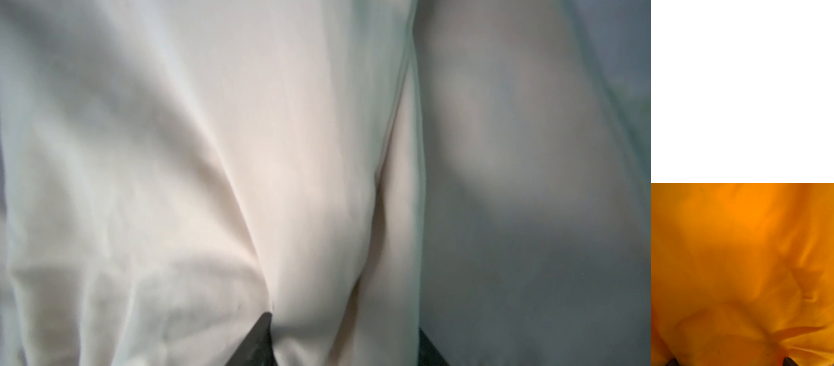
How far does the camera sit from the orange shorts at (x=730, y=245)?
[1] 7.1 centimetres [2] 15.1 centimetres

1

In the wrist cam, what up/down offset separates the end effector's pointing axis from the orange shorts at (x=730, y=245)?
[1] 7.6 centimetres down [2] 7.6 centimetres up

2

